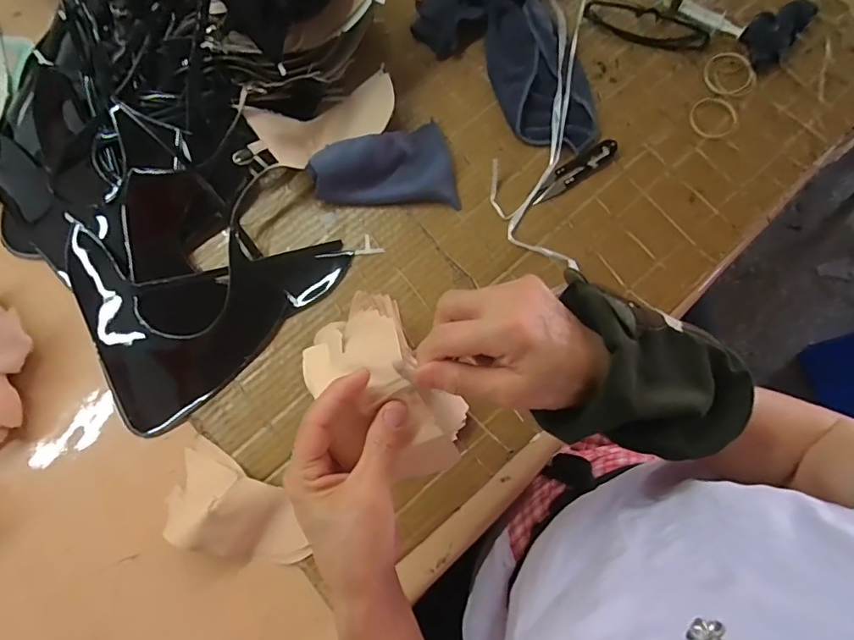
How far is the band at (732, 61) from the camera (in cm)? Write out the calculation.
Opposite edges: (702, 75), (756, 75)
Actual size ≈ 5.8 cm
Apparent size = 756 - 702 = 54 px
Focal length ≈ 490 px
Depth = focal length * actual size / apparent size = 490 * 5.8 / 54 = 52.6 cm
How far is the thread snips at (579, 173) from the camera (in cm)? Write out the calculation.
Opposite edges: (534, 199), (618, 145)
Actual size ≈ 10.2 cm
Apparent size = sqrt((618 - 534)^2 + (199 - 145)^2) = 100 px
Depth = focal length * actual size / apparent size = 490 * 10.2 / 100 = 50.0 cm
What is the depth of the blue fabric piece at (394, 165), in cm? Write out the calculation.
Opposite edges: (315, 194), (453, 163)
Actual size ≈ 14.2 cm
Apparent size = sqrt((453 - 315)^2 + (194 - 163)^2) = 141 px
Depth = focal length * actual size / apparent size = 490 * 14.2 / 141 = 49.3 cm
